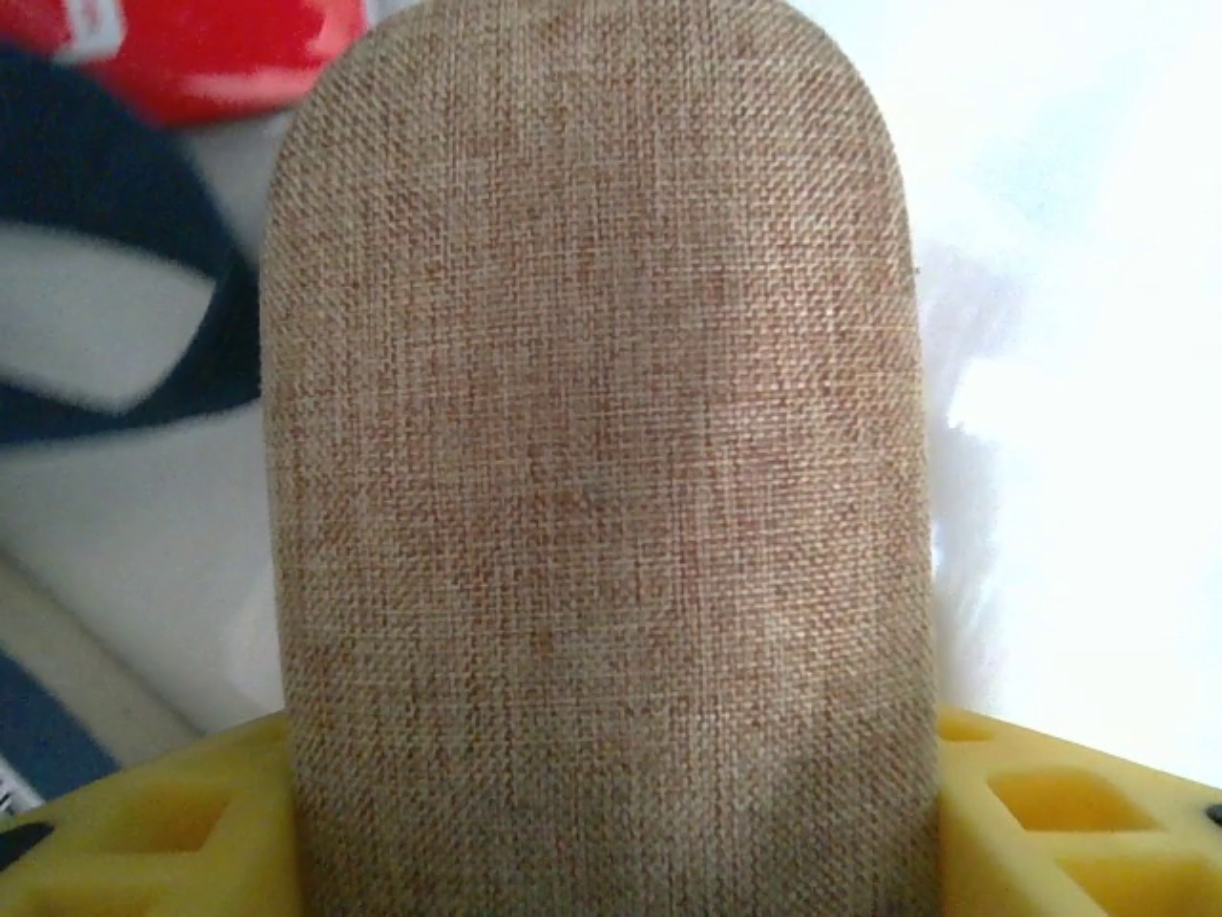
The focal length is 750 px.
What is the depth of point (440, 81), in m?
0.06
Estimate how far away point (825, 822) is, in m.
0.06
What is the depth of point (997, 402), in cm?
9.4
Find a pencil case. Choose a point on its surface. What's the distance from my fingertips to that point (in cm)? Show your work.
Where the fingertips would meet: at (626, 732), depth ≈ 9.3 cm
Pencil case: at (602, 478), depth ≈ 6.0 cm
Ahead = object depth - fingertip depth = 6.0 - 9.3 = -3.3 cm
Right of the fingertips ≈ -0.2 cm
Down from the fingertips ≈ -3.3 cm
Straight-line distance = √(ahead² + right² + down²) = √((-3.3)² + (-0.2)² + (-3.3)²) = 4.7 cm
